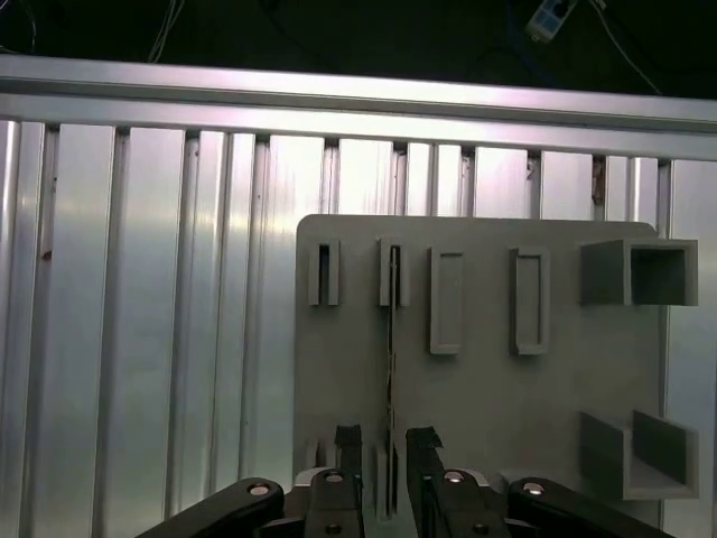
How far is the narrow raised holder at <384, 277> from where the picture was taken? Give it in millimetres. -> 232 millimeters
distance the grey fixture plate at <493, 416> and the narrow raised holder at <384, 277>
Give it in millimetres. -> 99 millimeters
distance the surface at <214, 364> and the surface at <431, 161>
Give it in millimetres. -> 170 millimeters
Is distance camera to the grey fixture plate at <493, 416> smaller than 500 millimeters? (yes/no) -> yes
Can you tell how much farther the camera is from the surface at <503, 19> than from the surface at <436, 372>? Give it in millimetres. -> 843 millimeters
